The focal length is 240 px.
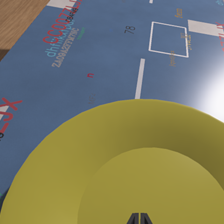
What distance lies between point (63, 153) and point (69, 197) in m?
0.028

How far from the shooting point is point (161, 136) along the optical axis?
17.9 centimetres

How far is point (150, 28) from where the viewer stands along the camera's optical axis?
30.0 cm

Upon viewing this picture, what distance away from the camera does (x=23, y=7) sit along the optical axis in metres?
1.995

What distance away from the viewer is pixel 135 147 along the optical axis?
17.5cm

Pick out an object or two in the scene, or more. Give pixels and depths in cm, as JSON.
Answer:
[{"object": "plate", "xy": [148, 171], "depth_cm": 16.3}]

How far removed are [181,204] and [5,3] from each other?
225.1 centimetres

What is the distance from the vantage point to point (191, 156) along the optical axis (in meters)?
0.172

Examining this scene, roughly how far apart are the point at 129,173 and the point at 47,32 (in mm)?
189

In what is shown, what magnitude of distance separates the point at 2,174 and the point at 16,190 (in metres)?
0.029

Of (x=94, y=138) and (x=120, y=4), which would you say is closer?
(x=94, y=138)

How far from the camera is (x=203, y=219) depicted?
14.3cm

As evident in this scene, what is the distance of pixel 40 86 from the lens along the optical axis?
0.719ft

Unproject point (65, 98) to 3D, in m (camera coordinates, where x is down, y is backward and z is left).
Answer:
(-0.012, -0.211, 0.038)

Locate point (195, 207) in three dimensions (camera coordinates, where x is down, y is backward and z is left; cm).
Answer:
(6.0, -14.8, -5.3)

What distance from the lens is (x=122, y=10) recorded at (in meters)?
0.325
